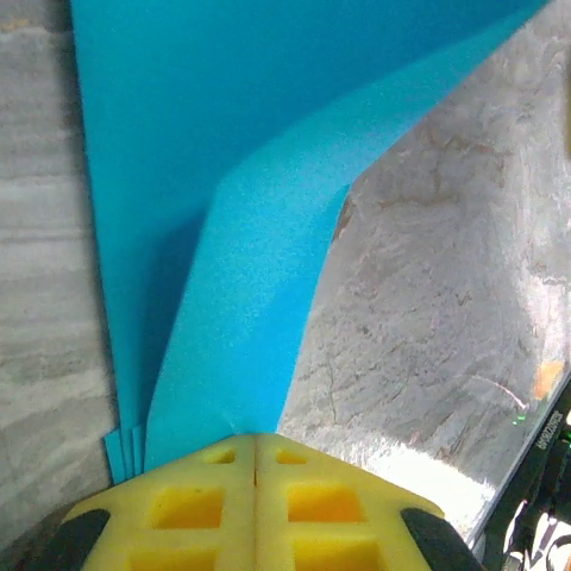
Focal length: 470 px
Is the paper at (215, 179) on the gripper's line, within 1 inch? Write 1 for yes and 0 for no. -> 0
